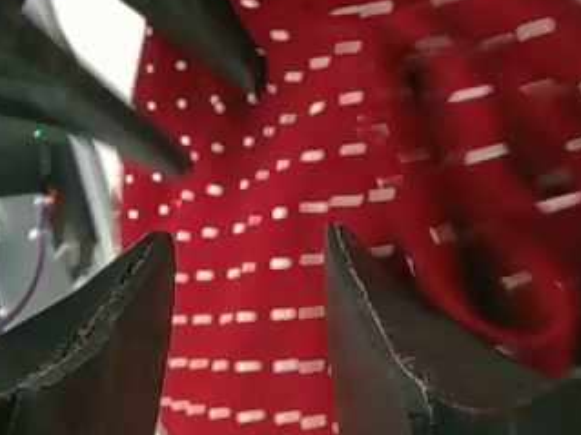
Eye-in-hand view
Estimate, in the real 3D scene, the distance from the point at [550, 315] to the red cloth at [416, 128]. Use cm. 5.0 cm
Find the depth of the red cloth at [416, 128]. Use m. 0.157 m
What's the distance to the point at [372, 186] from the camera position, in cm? 17.7 cm
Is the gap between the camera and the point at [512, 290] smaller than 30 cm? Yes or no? yes
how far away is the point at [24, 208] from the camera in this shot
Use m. 0.711 m
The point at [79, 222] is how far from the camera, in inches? 20.7 in
